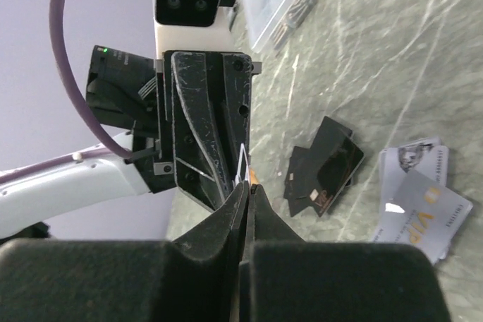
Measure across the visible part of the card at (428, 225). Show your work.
Actual size: about 5.3 cm
Opposite edges: (390, 202), (451, 239)
Size in the image = sqrt((451 - 390)^2 + (239 - 202)^2) = 71 px
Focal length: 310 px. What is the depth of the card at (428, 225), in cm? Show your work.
Distance from the camera = focal length * actual size / size in the image = 310 * 5.3 / 71 = 23.1 cm
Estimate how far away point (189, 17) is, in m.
0.211
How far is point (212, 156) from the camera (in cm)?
19.4
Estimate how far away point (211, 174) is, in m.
0.202
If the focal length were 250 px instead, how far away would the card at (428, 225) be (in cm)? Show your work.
Distance from the camera = focal length * actual size / size in the image = 250 * 5.3 / 71 = 18.7 cm
